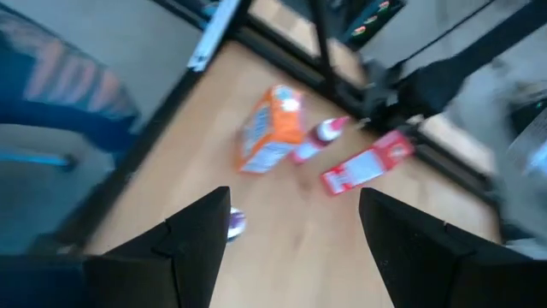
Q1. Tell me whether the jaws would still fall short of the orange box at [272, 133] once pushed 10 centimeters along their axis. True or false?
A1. true

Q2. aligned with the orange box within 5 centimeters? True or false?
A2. true

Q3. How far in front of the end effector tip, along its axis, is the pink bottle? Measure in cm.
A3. Estimated 27.8 centimeters.

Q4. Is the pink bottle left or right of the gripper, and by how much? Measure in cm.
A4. Something like 6.0 centimeters right.

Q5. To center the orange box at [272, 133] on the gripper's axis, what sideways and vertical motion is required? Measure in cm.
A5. It's 1.1 centimeters left and 3.4 centimeters down.

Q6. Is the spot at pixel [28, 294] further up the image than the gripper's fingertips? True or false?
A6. False.

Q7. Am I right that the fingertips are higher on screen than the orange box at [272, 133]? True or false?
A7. False.

